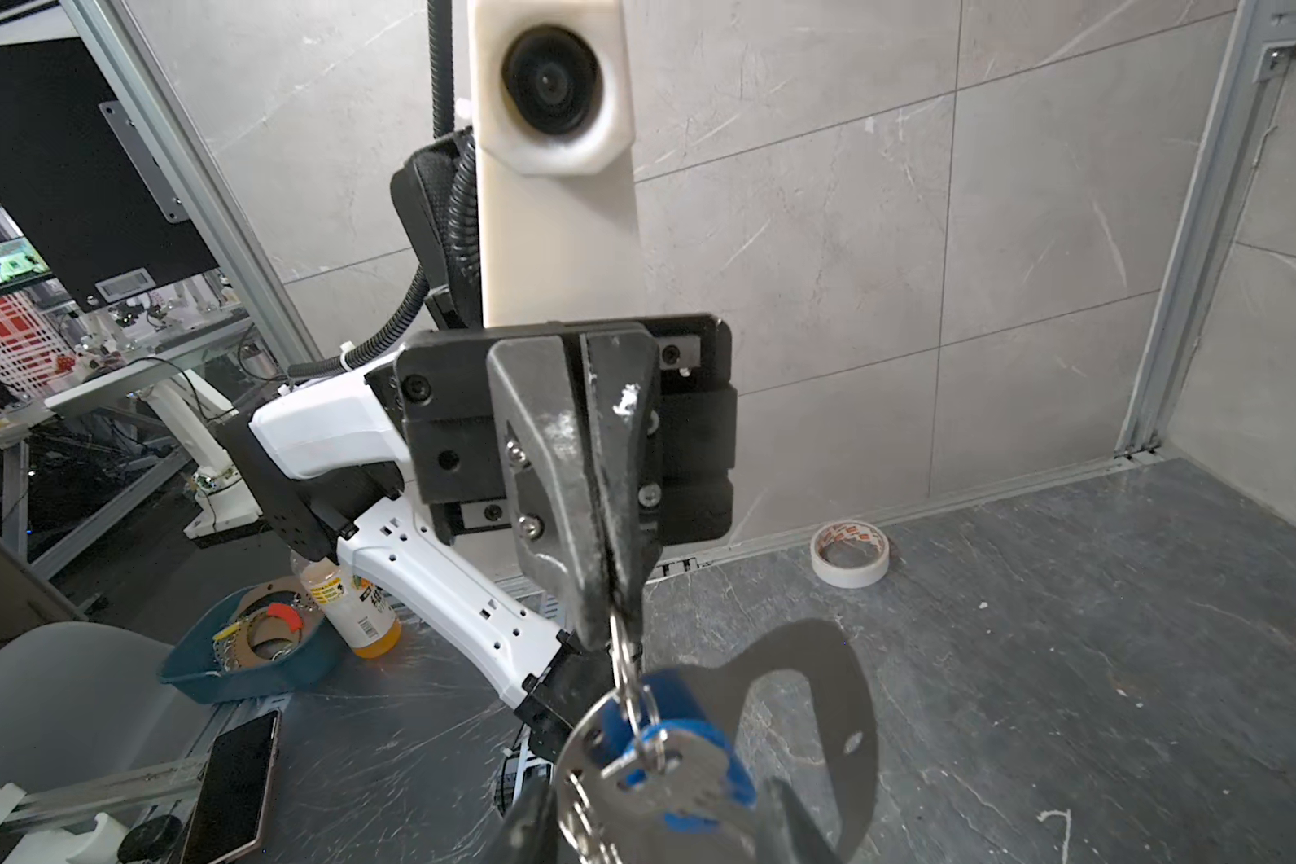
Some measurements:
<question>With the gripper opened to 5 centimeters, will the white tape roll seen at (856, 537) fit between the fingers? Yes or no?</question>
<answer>no</answer>
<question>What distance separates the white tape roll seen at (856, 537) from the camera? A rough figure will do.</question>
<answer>69 centimeters</answer>
